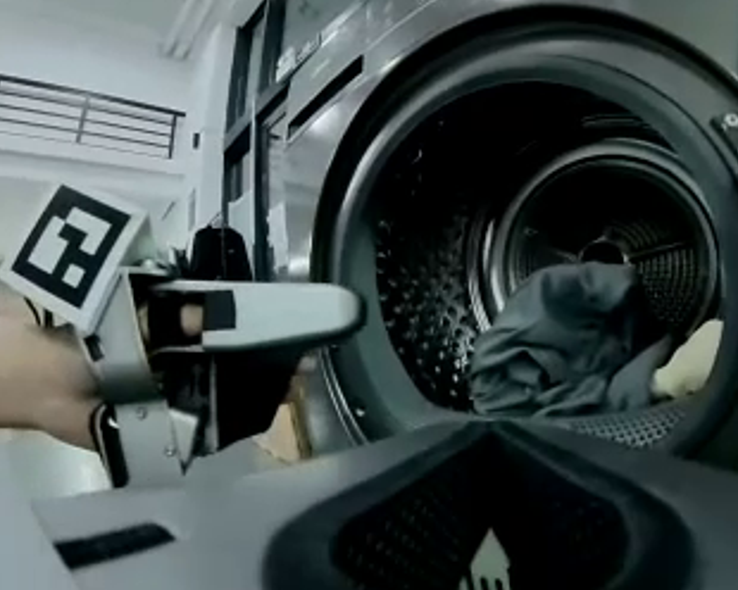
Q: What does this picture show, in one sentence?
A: It shows a close, wide-angle view of an open metal laundry drum holding dark crumpled fabric, with a hand-worn gripper carrying a black-and-white square marker on the left.
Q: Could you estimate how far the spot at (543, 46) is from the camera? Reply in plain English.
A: About 22.4 cm.
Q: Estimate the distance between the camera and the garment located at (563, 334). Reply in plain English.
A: It's about 30.8 cm away.
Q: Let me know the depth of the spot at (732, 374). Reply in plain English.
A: Its depth is about 14.6 cm.
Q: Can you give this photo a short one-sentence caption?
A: A gripper is held beside an open laundry machine with clothes inside.
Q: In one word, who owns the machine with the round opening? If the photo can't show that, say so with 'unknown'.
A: Unknown
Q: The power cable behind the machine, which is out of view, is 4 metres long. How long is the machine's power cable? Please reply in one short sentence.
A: The power cable is 4 metres long.
